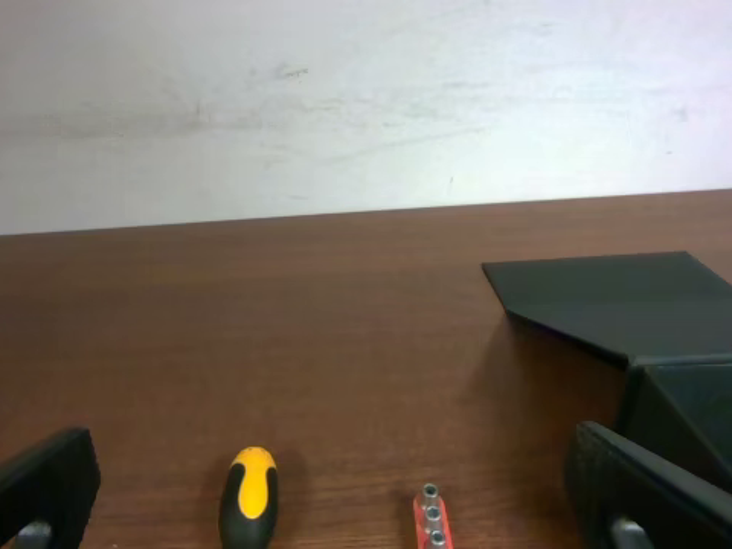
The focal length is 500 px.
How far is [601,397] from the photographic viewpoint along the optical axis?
0.344 metres

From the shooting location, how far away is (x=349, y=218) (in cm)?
60.8

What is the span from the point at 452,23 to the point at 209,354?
0.419m

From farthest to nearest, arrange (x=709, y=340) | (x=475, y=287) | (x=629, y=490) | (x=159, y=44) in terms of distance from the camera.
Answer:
(x=159, y=44)
(x=475, y=287)
(x=709, y=340)
(x=629, y=490)

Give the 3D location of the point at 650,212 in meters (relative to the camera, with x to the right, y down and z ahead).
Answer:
(0.336, -0.073, 0.607)

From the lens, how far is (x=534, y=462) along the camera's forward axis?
297 mm

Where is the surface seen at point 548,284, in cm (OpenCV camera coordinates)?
(16.8, 0.9, 46.9)

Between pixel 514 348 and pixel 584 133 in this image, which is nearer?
pixel 514 348

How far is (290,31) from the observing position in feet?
1.690

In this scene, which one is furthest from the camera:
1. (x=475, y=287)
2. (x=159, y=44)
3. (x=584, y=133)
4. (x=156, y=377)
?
(x=584, y=133)

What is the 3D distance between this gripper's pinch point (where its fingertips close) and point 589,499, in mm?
47

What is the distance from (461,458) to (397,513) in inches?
2.15

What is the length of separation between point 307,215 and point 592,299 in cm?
33.6

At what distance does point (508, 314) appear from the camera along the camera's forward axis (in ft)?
1.409

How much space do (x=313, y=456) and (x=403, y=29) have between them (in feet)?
1.444

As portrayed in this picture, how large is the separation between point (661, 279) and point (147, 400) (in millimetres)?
454

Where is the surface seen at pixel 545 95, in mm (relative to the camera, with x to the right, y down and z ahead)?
(203, -204, 576)

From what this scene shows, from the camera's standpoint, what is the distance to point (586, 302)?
44.1 centimetres

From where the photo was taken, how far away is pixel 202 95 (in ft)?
1.757

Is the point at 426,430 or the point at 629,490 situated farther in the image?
the point at 426,430

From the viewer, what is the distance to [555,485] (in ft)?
0.932

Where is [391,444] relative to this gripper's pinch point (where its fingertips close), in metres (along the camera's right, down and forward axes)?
(0.023, 0.072, 0.214)

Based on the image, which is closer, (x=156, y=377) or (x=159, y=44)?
(x=156, y=377)

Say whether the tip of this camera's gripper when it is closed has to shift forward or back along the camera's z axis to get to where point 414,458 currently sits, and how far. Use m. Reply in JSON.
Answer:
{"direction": "forward", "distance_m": 0.205}

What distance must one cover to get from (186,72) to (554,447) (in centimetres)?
49.6

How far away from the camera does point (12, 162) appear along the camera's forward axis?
545 millimetres

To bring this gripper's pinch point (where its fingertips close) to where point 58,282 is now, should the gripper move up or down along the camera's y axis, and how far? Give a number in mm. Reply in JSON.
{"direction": "up", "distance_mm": 25}
